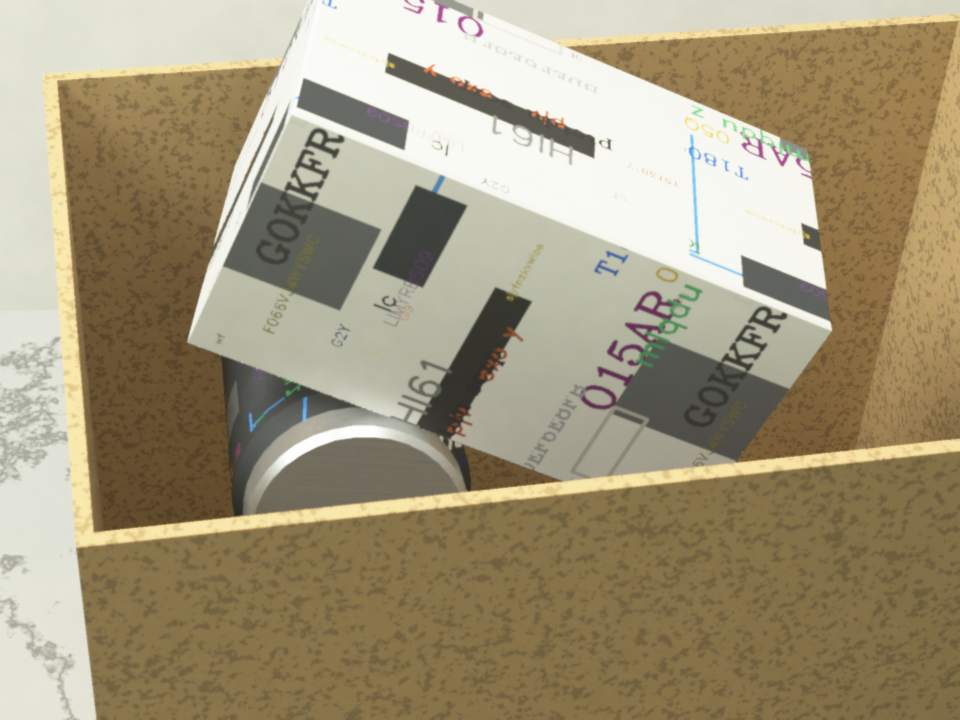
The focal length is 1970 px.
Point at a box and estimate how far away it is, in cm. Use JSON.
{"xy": [514, 246], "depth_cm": 50.0}
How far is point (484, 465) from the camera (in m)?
0.740
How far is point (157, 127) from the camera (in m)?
0.614
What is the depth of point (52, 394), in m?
0.814
